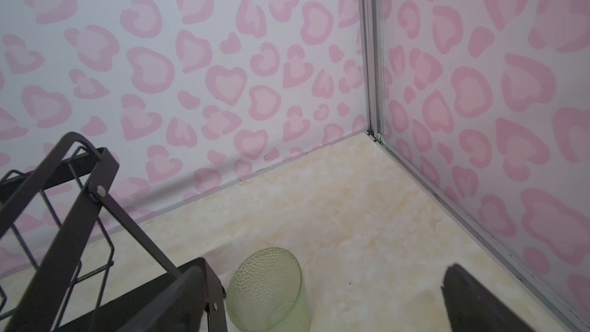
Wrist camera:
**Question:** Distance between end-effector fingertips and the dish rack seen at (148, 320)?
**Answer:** 2.1 in

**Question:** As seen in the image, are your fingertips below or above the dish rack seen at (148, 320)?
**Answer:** above

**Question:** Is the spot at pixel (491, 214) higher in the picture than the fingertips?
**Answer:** yes

